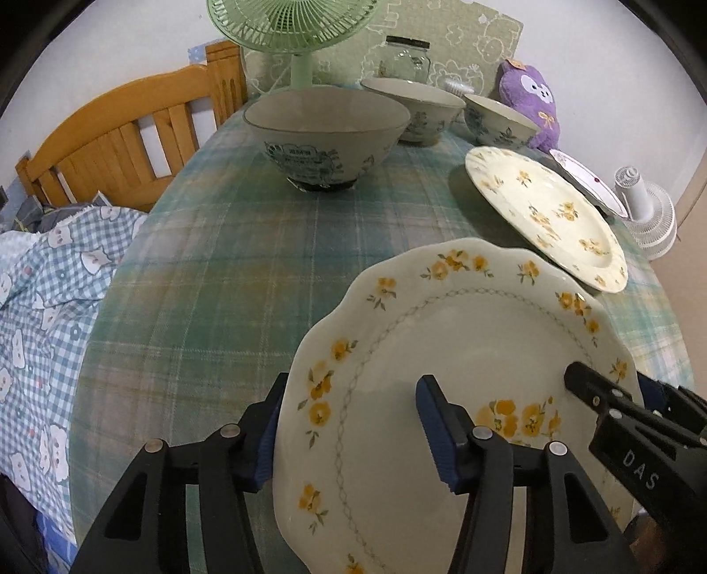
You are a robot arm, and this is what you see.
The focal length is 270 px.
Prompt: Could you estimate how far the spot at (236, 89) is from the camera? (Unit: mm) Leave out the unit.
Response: 371

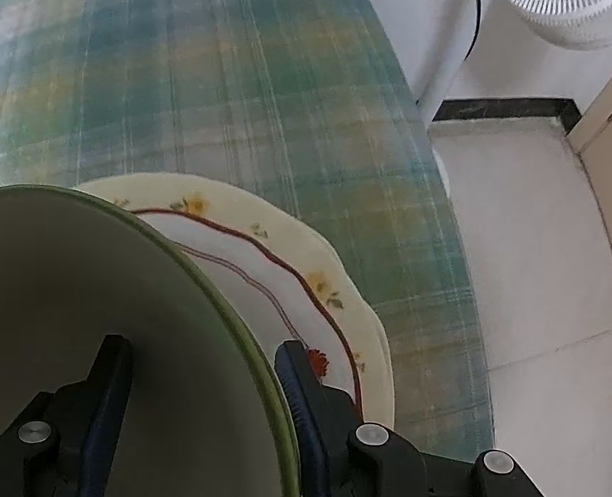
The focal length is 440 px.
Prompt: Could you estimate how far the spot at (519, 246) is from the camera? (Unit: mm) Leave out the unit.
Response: 1030

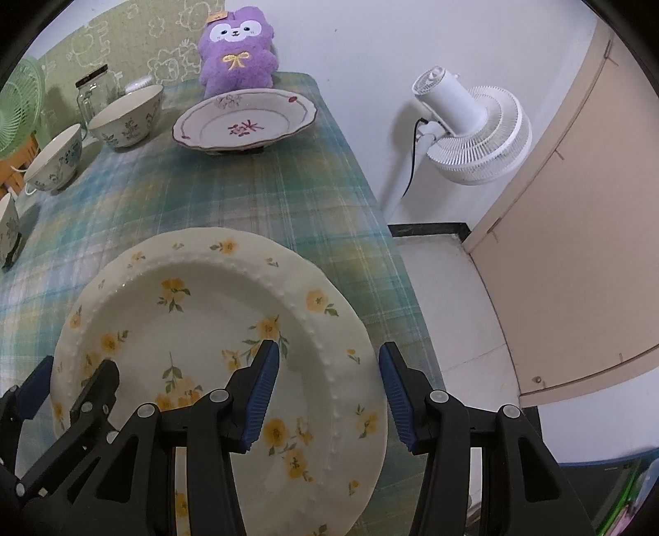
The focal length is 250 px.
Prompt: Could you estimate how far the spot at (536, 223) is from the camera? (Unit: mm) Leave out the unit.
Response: 741

